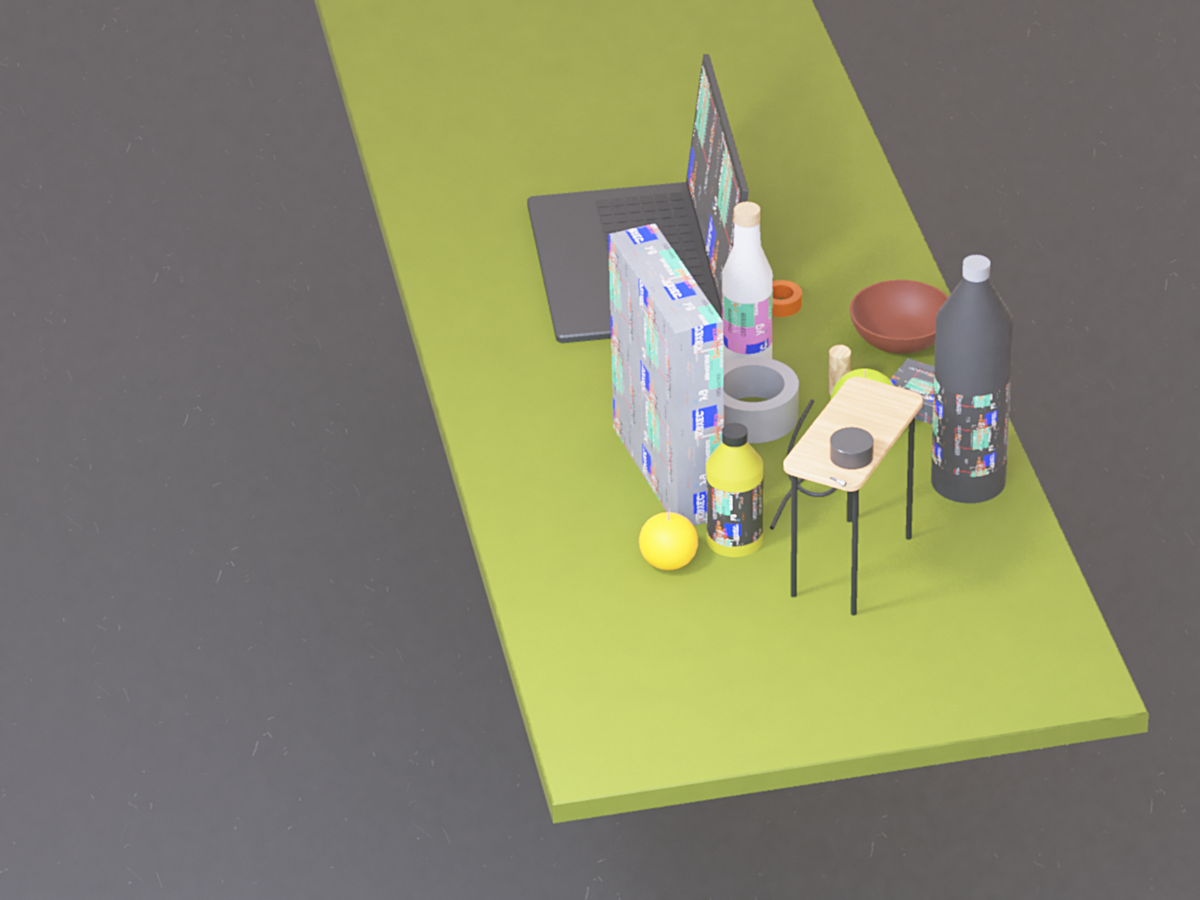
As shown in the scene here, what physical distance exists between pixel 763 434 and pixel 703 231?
41.1cm

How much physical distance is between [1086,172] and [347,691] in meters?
1.701

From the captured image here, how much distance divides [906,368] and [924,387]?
4.4cm

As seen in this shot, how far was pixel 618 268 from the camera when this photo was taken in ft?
16.162

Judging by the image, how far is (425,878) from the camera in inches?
220.65

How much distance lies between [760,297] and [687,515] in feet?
1.052

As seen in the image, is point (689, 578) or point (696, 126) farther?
point (696, 126)

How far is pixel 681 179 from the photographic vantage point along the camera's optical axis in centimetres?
552.7

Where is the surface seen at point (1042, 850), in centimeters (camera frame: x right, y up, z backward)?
(58.4, -52.8, -562.1)

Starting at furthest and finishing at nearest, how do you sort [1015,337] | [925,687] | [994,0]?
[994,0], [1015,337], [925,687]

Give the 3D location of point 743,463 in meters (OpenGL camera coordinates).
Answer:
(0.163, -0.015, -4.834)

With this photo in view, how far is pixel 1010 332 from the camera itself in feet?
15.922

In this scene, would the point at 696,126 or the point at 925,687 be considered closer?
the point at 925,687

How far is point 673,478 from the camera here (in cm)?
491.2

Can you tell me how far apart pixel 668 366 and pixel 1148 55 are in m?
2.564

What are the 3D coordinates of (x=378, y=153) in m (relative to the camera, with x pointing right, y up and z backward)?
(-0.291, 0.389, -5.592)

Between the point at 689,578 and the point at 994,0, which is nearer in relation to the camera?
the point at 689,578

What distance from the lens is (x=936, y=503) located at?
4.972 metres

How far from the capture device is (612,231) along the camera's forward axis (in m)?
5.413

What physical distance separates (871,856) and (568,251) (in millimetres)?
914

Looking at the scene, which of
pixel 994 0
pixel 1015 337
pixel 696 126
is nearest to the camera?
pixel 696 126

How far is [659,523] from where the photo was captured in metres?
4.856

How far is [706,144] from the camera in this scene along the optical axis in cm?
536.3
